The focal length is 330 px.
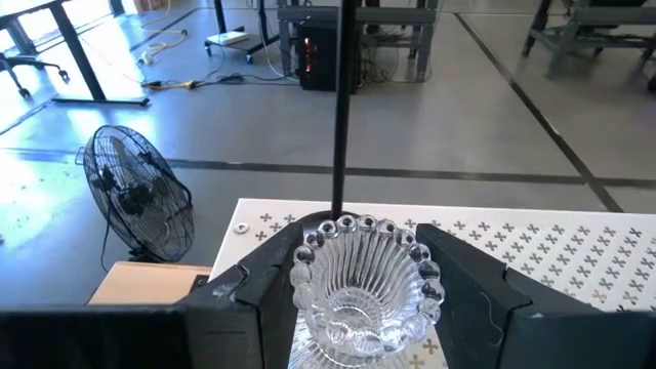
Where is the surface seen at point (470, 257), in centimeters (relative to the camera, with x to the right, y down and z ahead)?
(3.4, 1.7, 7.9)

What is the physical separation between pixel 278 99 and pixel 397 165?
116.5 cm

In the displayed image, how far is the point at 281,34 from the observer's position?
2.750m

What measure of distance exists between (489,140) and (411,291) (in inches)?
93.22

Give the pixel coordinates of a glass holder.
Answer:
[364, 282]

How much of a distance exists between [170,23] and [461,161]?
407.0cm

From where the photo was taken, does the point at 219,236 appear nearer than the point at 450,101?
Yes

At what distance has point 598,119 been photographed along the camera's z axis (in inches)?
95.18

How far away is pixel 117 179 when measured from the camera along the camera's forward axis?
1202mm

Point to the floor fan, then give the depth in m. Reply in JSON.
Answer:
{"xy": [134, 206], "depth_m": 1.210}

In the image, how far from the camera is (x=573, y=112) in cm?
249.7

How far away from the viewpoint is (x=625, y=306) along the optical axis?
0.180 m

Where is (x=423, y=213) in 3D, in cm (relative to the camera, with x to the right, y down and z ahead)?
(6.7, 1.9, 23.8)

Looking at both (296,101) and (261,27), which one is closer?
(296,101)

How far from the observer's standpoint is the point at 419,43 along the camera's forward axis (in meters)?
2.843

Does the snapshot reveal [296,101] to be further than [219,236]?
Yes

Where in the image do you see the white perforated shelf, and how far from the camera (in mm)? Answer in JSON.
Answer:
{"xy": [574, 251], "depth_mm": 207}

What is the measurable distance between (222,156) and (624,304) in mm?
2067

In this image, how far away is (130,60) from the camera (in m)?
3.248

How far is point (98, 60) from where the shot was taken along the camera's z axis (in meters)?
3.223
